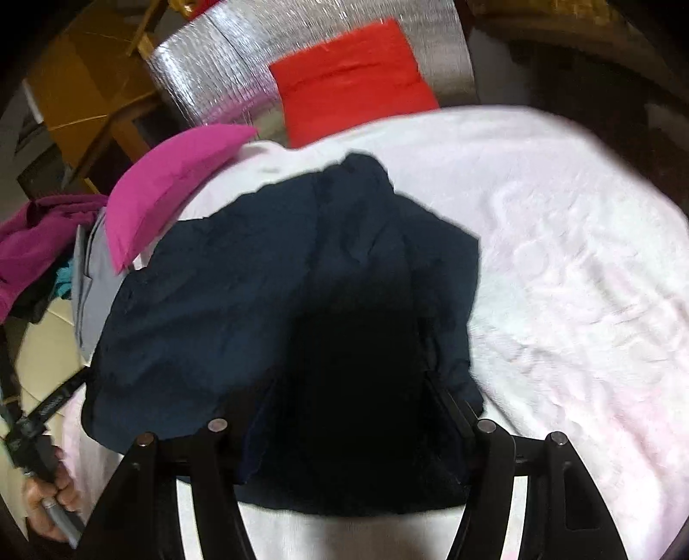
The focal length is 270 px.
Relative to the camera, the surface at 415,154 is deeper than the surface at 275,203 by 0.083 meters.
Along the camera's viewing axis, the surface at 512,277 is 0.173 meters out.
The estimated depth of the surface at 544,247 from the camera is 0.176 meters.
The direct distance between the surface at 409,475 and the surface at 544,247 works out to 0.201 meters.
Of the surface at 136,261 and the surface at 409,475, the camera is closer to the surface at 409,475.
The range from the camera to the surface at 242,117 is 0.682 meters.
